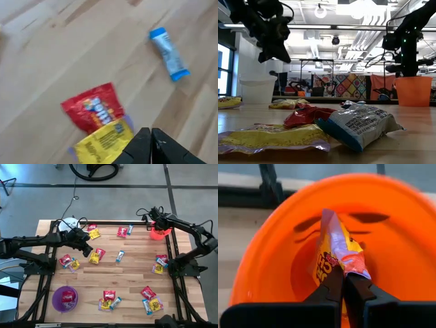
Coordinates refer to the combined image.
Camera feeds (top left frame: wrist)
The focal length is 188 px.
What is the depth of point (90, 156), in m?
0.207
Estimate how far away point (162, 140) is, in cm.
8.5
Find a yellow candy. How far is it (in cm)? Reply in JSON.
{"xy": [100, 148], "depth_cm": 21.2}
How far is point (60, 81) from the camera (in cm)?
23.0
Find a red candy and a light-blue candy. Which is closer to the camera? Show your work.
Red candy: pixel (93, 106), depth: about 22.8 cm
Light-blue candy: pixel (168, 54), depth: about 29.3 cm
Compare the depths: 22.8 < 29.3
Closer to the camera: red candy
